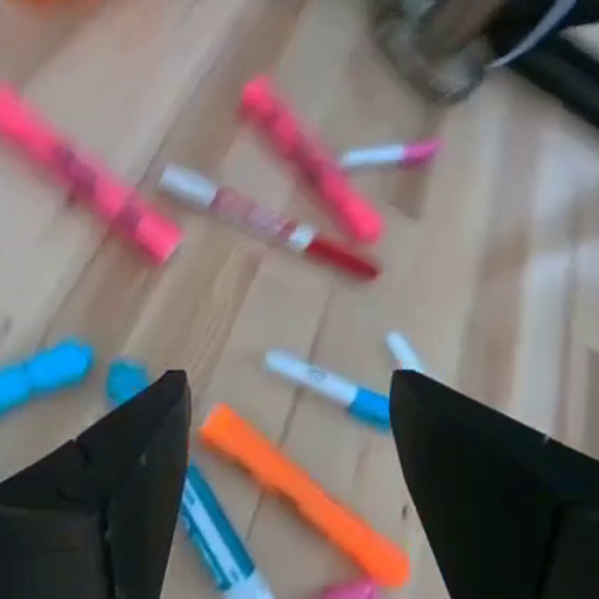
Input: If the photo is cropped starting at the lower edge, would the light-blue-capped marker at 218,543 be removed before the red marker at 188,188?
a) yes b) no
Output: a) yes
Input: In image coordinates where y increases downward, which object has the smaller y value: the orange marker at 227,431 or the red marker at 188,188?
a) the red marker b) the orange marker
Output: a) the red marker
